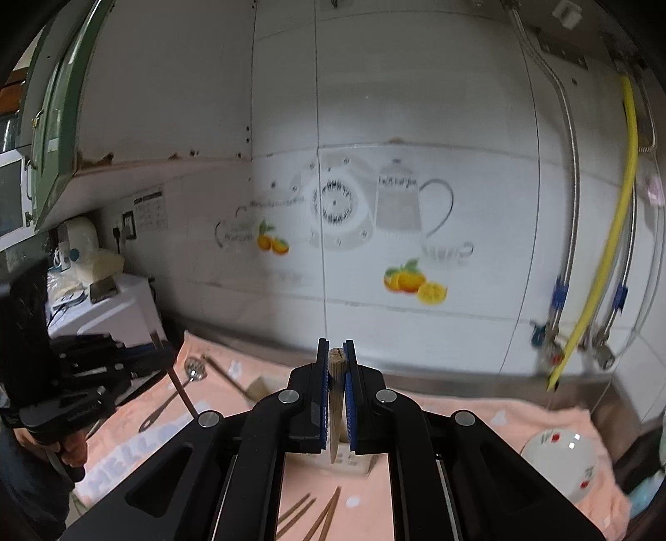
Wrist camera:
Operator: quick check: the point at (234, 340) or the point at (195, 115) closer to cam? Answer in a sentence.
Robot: In the comparison between the point at (234, 340) and the point at (195, 115), the closer to the camera is the point at (195, 115).
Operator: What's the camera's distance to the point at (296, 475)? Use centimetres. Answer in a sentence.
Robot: From where the picture was taken, the point at (296, 475) is about 32.8 cm away.
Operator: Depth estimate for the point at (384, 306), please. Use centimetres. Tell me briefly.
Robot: The depth of the point at (384, 306) is 40.2 cm.
